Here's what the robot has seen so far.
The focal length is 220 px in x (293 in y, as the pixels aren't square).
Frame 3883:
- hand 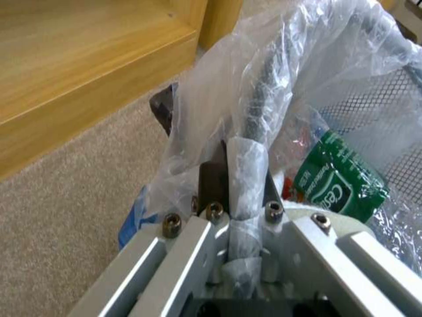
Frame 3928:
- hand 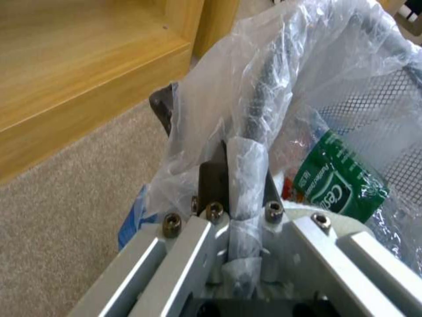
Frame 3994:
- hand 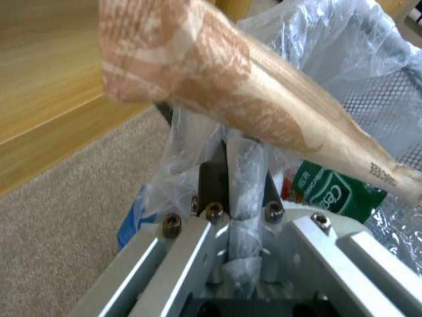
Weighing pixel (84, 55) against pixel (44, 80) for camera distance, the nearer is pixel (44, 80).
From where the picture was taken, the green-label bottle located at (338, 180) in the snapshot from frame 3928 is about 18.4 centimeters away.
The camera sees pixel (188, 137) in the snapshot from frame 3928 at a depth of 16.7 centimeters.
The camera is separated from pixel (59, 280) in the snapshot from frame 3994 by 33.2 centimeters.
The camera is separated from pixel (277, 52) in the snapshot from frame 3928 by 11.7 centimeters.
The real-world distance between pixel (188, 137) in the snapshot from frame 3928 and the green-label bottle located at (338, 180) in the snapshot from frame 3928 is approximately 13.2 centimeters.
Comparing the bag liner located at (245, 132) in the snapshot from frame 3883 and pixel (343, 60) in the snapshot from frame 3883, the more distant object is pixel (343, 60) in the snapshot from frame 3883.
